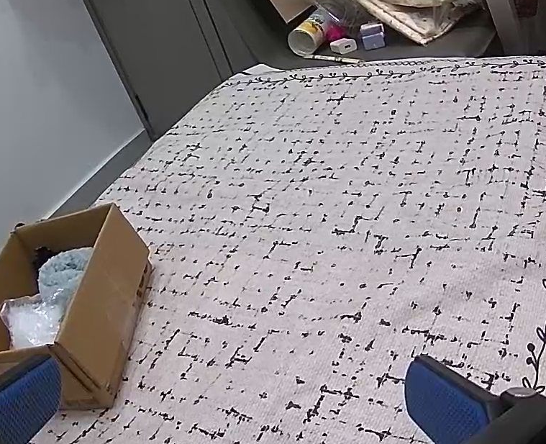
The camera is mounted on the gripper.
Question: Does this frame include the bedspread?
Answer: yes

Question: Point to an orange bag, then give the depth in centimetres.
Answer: I can't see the orange bag here.

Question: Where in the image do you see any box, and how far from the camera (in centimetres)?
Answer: (101, 324), 46.7 centimeters

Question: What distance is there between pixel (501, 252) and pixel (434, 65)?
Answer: In the real scene, pixel (501, 252) and pixel (434, 65) are separated by 40.7 centimeters, point to point.

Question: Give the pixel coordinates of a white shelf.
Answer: I can't answer that: there isn't a white shelf in the photo.

